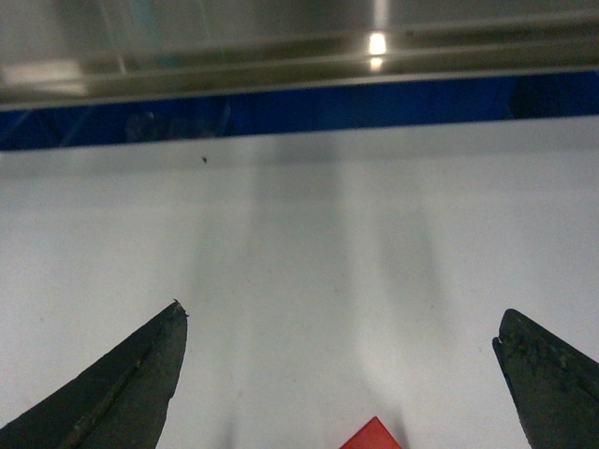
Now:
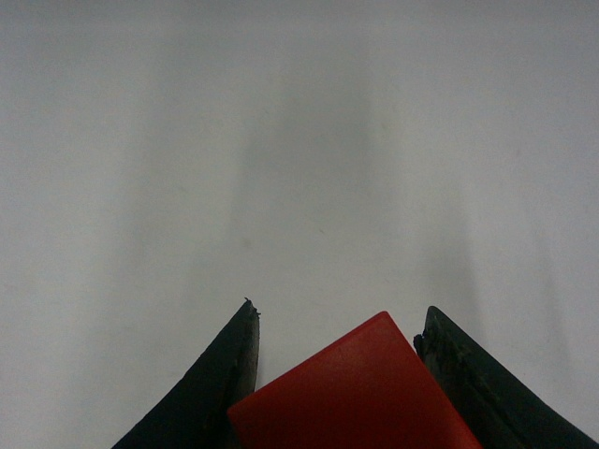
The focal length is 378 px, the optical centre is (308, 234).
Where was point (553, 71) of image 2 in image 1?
[459, 223]
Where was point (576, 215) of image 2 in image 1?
[480, 349]
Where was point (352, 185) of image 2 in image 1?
[312, 335]
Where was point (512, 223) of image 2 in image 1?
[433, 360]
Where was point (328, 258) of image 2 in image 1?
[296, 402]
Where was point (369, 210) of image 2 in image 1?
[325, 356]
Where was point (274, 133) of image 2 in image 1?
[249, 292]
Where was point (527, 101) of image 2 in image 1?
[441, 251]
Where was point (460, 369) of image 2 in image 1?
on the gripper
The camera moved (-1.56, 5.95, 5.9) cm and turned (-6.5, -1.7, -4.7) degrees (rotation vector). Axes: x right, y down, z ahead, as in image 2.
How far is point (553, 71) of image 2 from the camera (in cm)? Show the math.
Same point in image 1: (459, 223)
Lens distortion: small
With the camera's turn undone = (459, 223) rotated by (6.5, 1.7, 4.7) degrees = (476, 193)
Shift in y = 193 - 71 = 122 px
Pixels from centre = 193 - 234 = -41 px
Depth = (focal length * move down - pixels from centre * move ahead) / shift = (378 * 5.95 - (-41) * 5.9) / 122 = (2249.1 - (-241.9)) / 122 = 2491 / 122 = 20.4 cm
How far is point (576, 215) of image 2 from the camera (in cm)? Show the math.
Same point in image 1: (480, 349)
Lens distortion: small
With the camera's turn undone = (480, 349) rotated by (6.5, 1.7, 4.7) degrees = (480, 319)
Shift in y = 319 - 215 = 104 px
Pixels from centre = 319 - 234 = 85 px
Depth = (focal length * move down - pixels from centre * move ahead) / shift = (378 * 5.95 - 85 * 5.9) / 104 = (2249.1 - 501.5) / 104 = 1747.6 / 104 = 16.8 cm
